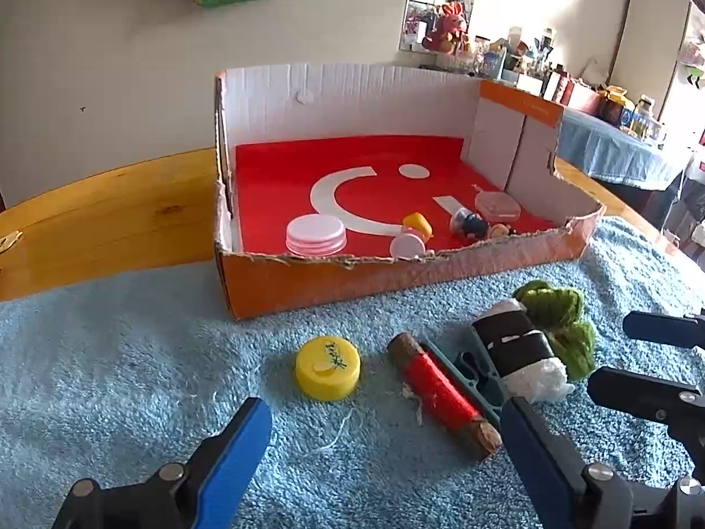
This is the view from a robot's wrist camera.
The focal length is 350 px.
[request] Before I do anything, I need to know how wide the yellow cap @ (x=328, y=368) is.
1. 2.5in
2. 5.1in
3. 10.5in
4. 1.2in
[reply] 4. 1.2in
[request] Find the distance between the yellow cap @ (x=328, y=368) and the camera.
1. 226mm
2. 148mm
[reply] 2. 148mm
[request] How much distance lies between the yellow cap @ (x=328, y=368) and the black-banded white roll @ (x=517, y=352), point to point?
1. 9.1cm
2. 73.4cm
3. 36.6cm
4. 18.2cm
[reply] 1. 9.1cm
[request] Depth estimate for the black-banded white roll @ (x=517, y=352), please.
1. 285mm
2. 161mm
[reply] 2. 161mm
